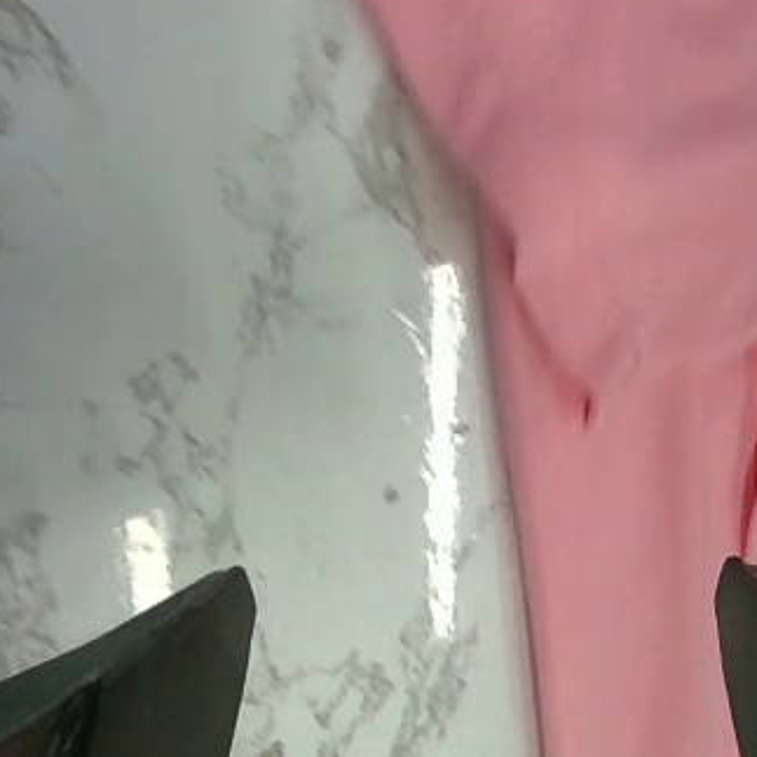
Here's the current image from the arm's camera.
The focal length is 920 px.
Distance of the pink fabric at (713,118) from the gripper fingertips? [centimeters] Roughly is fine. Reply in plain English.
=> Right now, the pink fabric at (713,118) is 15 centimeters from the gripper tips.
